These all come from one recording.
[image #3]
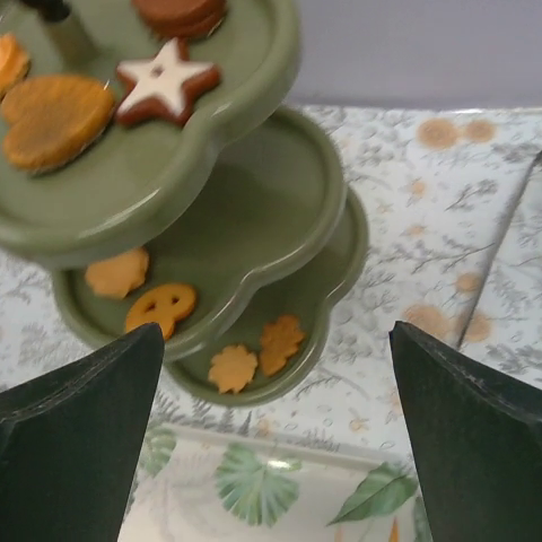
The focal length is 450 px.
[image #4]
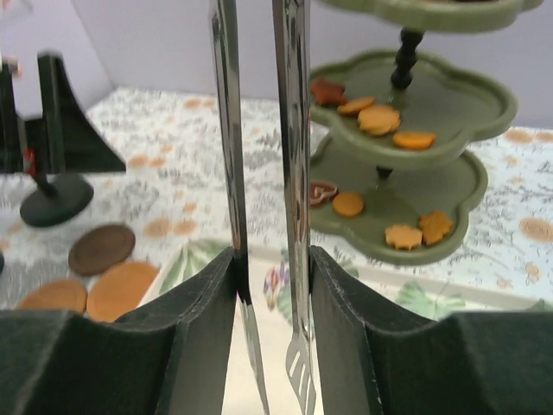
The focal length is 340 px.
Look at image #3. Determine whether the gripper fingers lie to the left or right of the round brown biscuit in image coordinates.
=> Right
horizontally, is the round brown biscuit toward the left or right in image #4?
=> Left
